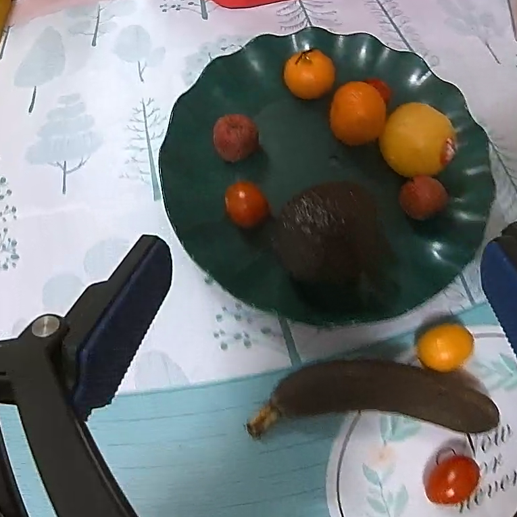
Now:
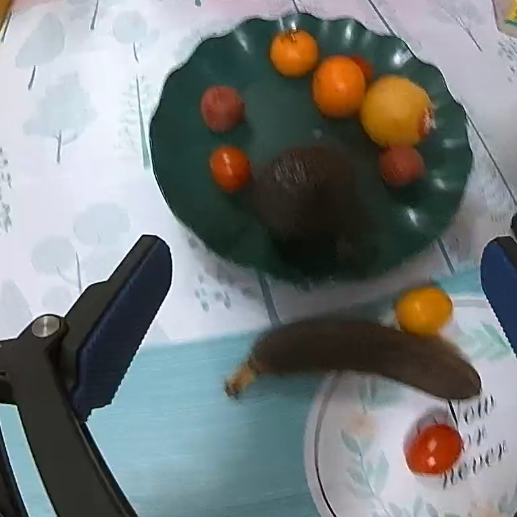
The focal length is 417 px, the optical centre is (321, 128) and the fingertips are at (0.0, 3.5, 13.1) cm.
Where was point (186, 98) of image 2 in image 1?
[197, 125]
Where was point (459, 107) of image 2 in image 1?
[480, 129]
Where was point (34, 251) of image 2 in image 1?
[43, 287]
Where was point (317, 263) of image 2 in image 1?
[339, 303]
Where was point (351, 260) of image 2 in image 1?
[373, 298]
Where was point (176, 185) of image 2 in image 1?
[189, 220]
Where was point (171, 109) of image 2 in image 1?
[182, 138]
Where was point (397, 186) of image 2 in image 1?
[418, 219]
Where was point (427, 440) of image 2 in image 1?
[446, 473]
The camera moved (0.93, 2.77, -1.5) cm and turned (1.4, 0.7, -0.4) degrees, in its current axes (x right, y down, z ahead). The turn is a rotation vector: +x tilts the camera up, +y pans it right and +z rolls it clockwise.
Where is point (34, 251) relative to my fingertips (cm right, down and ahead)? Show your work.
Same point in image 1: (43, 287)
Lens distortion: too large to triangulate
Depth ≈ 23.9 cm
Right of the camera ≈ -20.7 cm
Down from the camera ≈ 8.9 cm
From the fingertips = (right, down, depth) − fingertips = (-20.7, 8.9, 23.9) − (0.0, 3.5, 13.1) = (-20.7, 5.4, 10.8) cm
Between the fingers? no
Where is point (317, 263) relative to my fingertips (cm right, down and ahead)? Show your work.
Same point in image 1: (339, 303)
Lens distortion: too large to triangulate
Depth ≈ 25.1 cm
Right of the camera ≈ -0.2 cm
Down from the camera ≈ 8.5 cm
From the fingertips = (right, down, depth) − fingertips = (-0.2, 8.5, 25.1) − (0.0, 3.5, 13.1) = (-0.2, 5.0, 12.0) cm
Between the fingers? no
